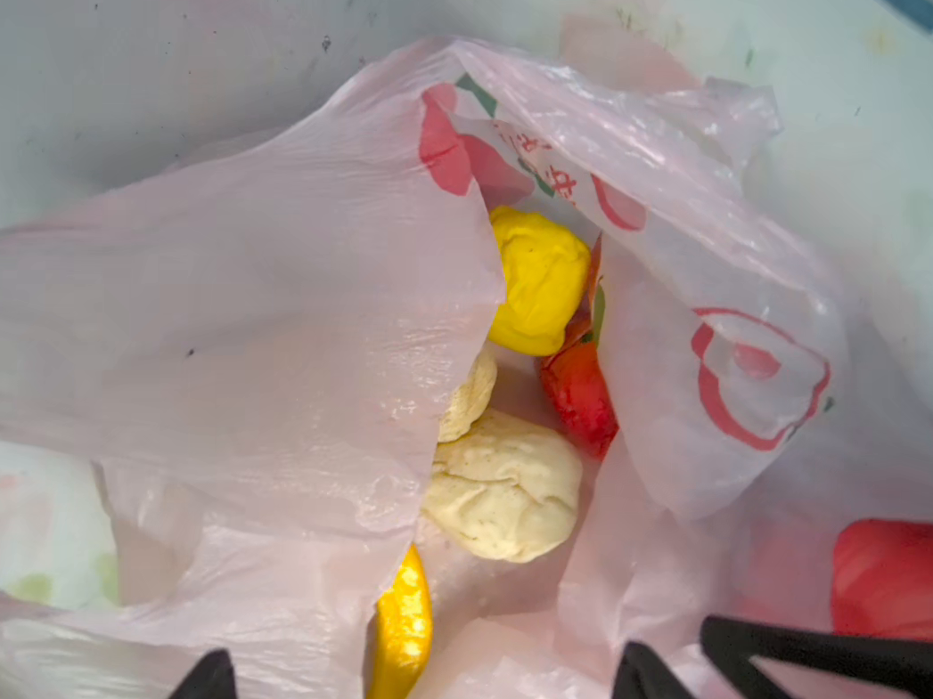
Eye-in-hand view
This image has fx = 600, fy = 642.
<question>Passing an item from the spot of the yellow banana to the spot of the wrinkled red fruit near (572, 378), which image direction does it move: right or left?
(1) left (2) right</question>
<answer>(2) right</answer>
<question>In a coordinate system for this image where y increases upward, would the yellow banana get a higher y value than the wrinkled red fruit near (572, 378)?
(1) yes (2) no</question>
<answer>(2) no</answer>
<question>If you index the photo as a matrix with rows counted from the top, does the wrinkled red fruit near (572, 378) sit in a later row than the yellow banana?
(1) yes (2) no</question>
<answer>(2) no</answer>
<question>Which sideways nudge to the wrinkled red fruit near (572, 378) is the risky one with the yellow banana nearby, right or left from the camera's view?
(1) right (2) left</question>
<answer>(2) left</answer>
